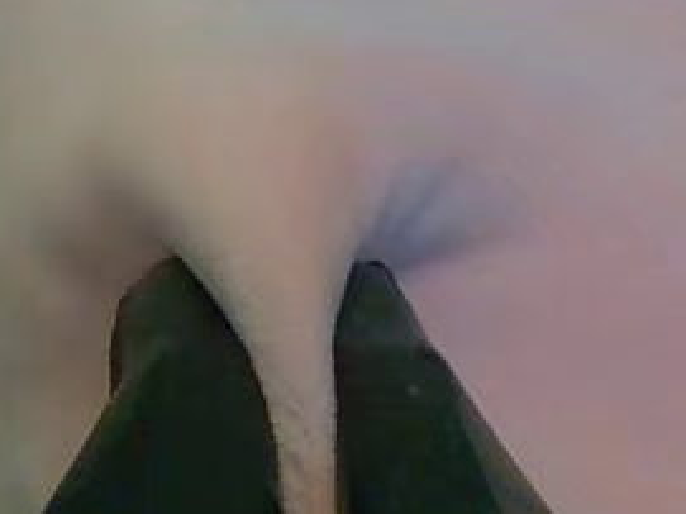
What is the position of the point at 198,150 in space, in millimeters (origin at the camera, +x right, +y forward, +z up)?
(-12, 86, 9)

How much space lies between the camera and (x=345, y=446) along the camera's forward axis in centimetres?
6.9

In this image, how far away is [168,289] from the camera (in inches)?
3.04

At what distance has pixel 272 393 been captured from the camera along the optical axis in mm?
70

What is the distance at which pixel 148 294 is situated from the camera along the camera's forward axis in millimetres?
78

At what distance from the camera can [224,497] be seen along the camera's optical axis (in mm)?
62

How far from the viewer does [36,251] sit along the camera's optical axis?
104 mm

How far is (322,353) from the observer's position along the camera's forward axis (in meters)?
0.07

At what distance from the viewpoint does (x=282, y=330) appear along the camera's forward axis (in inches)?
2.82

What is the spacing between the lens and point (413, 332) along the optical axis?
7.6cm
